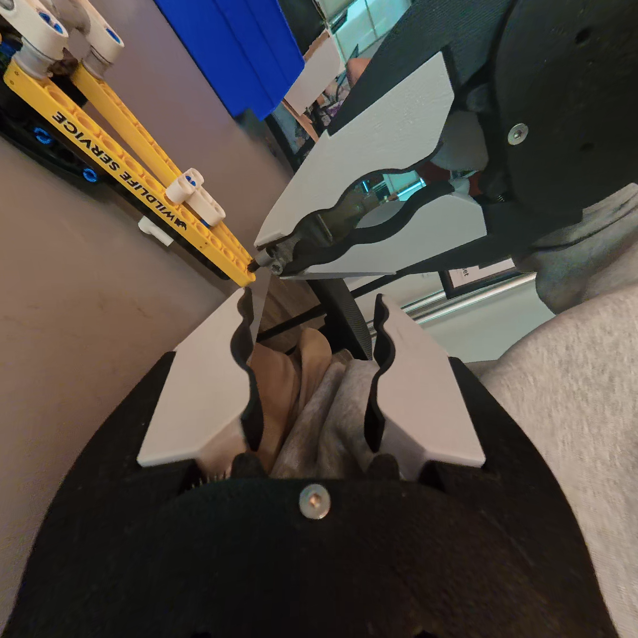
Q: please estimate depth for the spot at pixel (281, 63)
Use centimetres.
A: 28.7 centimetres.
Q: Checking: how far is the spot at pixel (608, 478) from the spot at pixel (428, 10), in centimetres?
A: 20.3 centimetres.
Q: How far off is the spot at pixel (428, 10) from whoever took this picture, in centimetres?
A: 7.7 centimetres.
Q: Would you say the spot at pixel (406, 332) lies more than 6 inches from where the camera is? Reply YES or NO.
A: NO.
